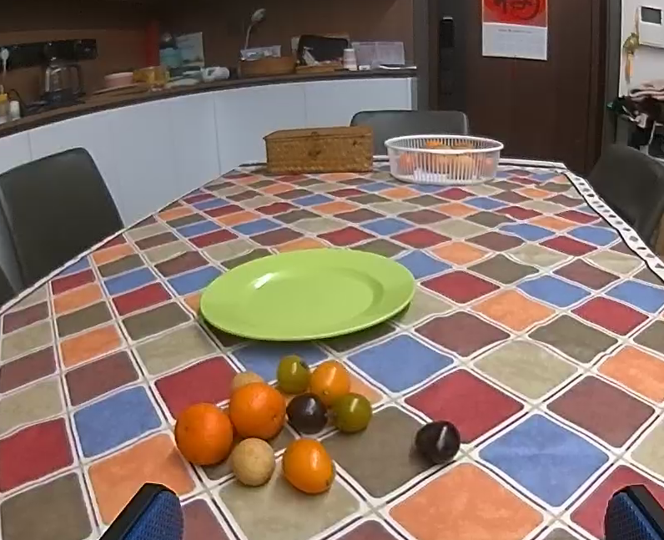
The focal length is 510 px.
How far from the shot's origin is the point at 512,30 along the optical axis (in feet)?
7.510

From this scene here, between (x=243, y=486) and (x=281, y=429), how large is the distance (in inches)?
2.29

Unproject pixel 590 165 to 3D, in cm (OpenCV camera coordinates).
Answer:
(131.1, -57.4, 239.3)

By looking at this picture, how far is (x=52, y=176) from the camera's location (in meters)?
1.224

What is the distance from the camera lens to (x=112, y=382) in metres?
0.422

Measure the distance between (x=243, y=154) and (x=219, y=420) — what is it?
213.4 cm

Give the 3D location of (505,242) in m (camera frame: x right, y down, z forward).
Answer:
(0.239, -0.041, 0.684)

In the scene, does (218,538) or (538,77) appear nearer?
(218,538)

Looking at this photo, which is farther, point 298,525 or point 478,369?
point 478,369

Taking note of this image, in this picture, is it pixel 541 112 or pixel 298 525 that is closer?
pixel 298 525

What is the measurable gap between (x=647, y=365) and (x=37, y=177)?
4.464 feet

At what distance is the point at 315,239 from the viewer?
0.734 m

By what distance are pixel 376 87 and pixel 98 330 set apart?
1.859 metres

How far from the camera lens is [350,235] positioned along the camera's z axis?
2.445ft

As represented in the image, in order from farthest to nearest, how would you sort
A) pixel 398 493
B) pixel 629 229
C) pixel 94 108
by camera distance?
pixel 94 108 → pixel 629 229 → pixel 398 493

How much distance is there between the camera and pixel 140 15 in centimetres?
223.2

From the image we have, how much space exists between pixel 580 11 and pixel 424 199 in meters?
2.032

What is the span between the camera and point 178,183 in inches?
77.94

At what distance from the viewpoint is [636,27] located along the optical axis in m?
1.958

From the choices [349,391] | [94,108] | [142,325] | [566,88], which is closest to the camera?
[349,391]

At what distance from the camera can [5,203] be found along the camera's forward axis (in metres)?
1.067

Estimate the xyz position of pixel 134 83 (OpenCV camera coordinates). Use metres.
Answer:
(-0.891, -0.847, 2.085)

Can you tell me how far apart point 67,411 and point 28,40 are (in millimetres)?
1799
